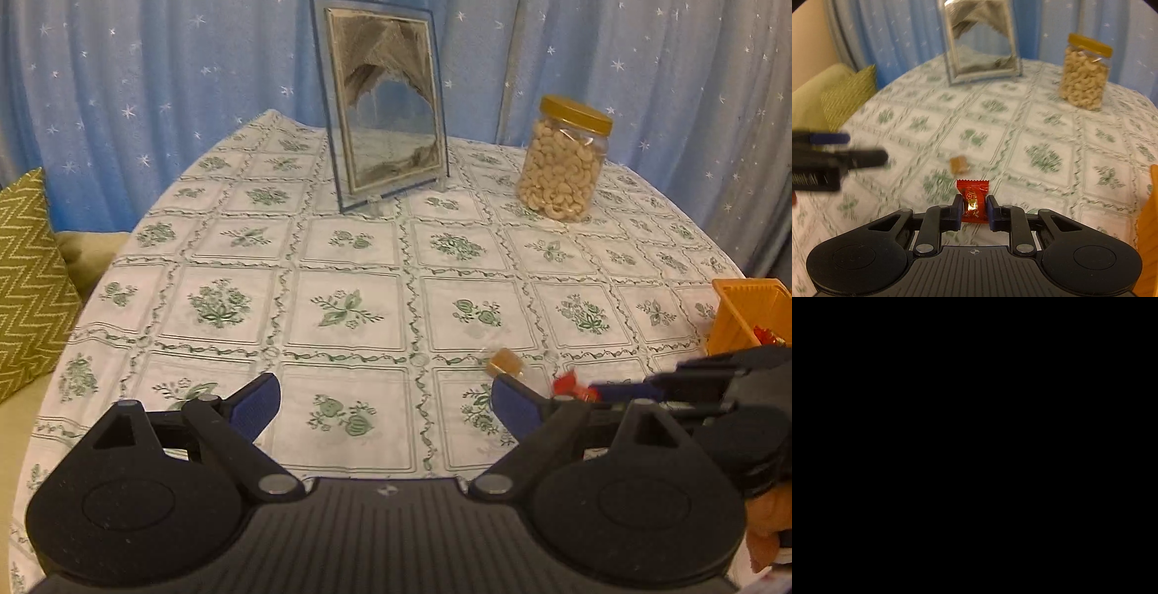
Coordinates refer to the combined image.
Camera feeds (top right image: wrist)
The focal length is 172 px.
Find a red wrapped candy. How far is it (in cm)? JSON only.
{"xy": [974, 201], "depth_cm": 13.6}
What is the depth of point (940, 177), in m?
0.200
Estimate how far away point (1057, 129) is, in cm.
23.9
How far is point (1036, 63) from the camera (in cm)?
46.0
